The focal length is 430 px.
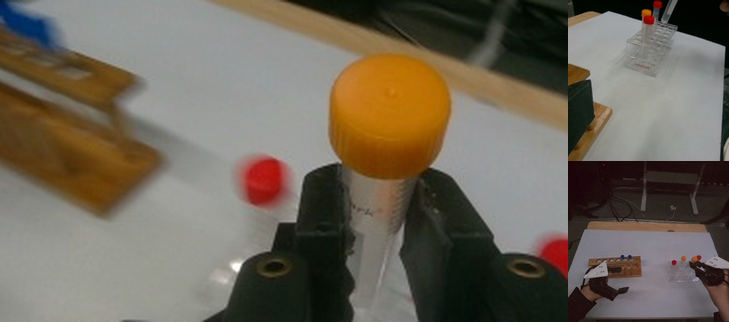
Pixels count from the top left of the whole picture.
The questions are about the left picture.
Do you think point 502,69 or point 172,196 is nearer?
point 172,196

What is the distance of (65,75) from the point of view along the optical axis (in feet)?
1.000

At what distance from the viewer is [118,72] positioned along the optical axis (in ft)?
0.999

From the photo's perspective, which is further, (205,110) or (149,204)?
(205,110)

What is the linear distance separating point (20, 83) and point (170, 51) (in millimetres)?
147

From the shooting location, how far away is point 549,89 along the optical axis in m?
1.489

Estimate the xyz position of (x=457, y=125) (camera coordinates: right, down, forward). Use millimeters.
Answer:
(167, -34, 392)

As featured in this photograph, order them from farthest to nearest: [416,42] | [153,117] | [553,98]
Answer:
[416,42] → [553,98] → [153,117]

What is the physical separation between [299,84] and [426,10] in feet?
5.637

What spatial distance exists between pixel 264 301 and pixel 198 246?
25.3 cm

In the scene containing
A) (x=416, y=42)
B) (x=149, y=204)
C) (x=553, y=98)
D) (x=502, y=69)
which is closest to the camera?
(x=149, y=204)

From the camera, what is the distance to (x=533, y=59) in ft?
5.364

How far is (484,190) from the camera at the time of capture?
33.3 centimetres

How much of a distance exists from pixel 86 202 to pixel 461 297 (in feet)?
0.975

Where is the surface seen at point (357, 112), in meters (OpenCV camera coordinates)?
(0.010, -0.007, 0.058)

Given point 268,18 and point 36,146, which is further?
point 268,18

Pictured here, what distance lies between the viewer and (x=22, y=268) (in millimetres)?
296

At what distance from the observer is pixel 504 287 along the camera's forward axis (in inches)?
2.37

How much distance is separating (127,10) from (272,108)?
0.889ft

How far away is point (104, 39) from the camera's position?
51.0 centimetres

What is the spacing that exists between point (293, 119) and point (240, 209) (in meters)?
0.115

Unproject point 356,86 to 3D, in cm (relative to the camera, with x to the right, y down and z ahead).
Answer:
(1.0, -1.1, 6.0)

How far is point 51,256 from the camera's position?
30.2cm
